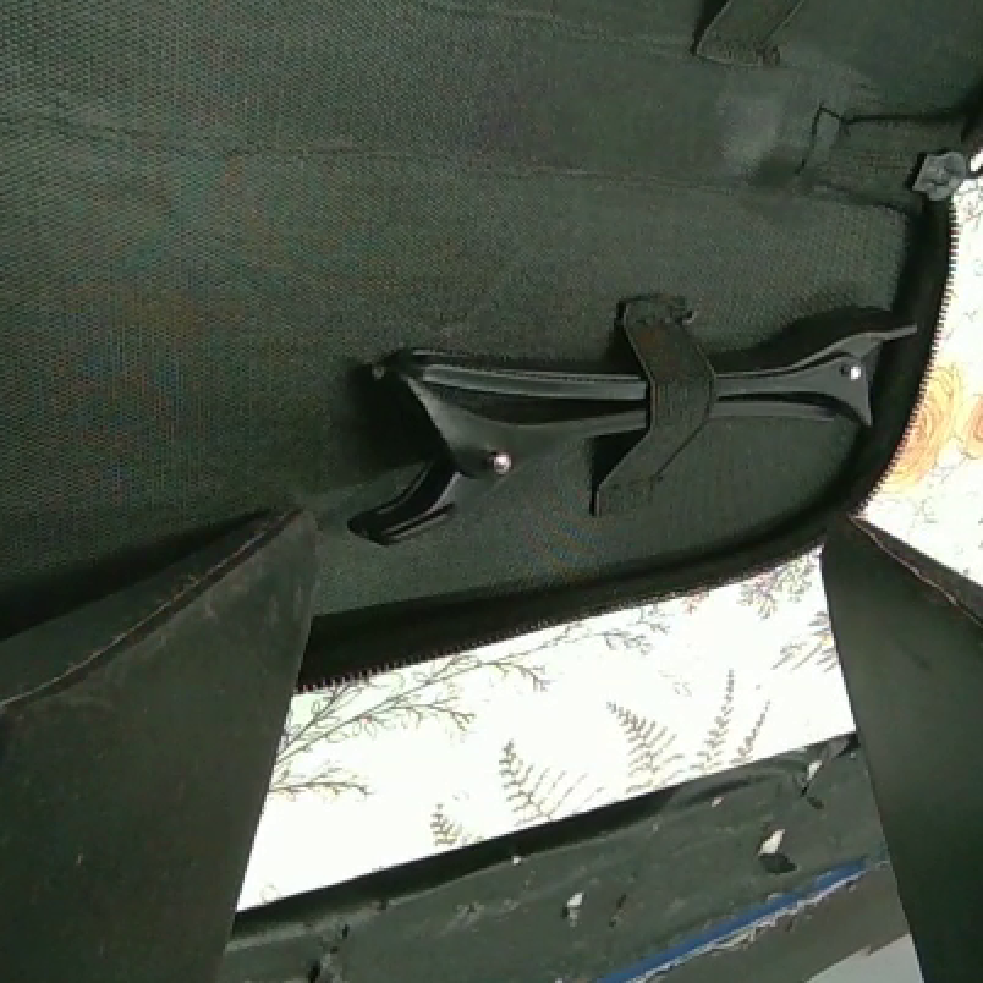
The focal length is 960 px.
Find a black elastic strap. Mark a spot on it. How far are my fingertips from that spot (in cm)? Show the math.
Where the fingertips would meet: pixel (568, 535), depth ~ 14.9 cm
Black elastic strap: pixel (681, 375), depth ~ 17.2 cm
Forward = object depth - fingertip depth = 17.2 - 14.9 = 2.3 cm
Right of the fingertips ~ 2.0 cm
Down from the fingertips ~ -2.6 cm
Distance = sqrt(forward**2 + right**2 + down**2) = sqrt(2.3**2 + 2.0**2 + (-2.6)**2) = 4.0 cm
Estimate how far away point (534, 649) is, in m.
0.205
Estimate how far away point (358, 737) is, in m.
0.184
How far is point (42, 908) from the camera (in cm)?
7.5
